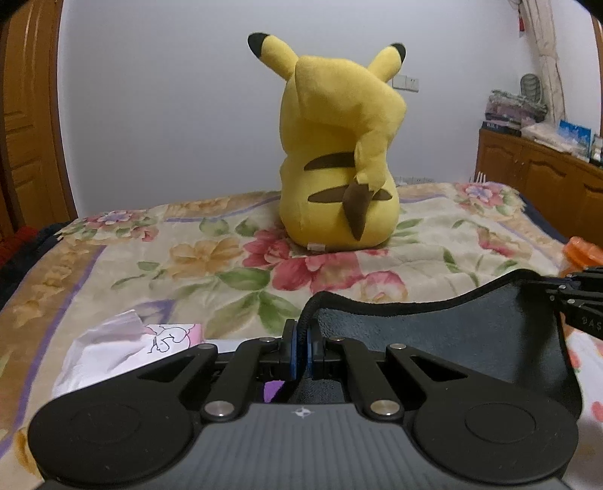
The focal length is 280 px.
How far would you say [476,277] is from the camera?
42.6 centimetres

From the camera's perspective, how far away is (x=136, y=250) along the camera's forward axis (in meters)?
0.498

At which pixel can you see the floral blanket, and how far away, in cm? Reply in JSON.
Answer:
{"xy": [203, 259], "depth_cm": 49.2}

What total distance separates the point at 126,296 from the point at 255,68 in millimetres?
1255

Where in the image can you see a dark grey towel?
[445, 332]

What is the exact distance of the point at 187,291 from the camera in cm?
41.2

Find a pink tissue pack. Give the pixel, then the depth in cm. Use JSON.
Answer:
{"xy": [124, 346], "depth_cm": 18.9}

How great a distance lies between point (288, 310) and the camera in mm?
380

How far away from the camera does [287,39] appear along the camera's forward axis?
107.4 centimetres

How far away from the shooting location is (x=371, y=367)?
0.080 metres

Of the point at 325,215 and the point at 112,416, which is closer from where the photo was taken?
the point at 112,416

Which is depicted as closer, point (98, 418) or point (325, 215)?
point (98, 418)

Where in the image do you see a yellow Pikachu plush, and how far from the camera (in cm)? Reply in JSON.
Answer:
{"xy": [338, 159], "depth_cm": 45.1}

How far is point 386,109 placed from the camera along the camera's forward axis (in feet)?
1.263

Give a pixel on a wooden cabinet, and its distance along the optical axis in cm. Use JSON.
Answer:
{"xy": [539, 180], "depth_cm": 105.2}

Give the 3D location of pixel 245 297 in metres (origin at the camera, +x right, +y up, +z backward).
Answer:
(-0.086, -0.053, -0.398)

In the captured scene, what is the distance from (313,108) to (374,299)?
307mm

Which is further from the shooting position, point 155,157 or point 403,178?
point 403,178

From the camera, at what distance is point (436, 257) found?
490mm

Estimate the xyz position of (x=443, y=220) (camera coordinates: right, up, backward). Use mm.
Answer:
(344, 100, -631)

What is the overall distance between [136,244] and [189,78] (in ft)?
3.484

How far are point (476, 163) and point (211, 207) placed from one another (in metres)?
1.741
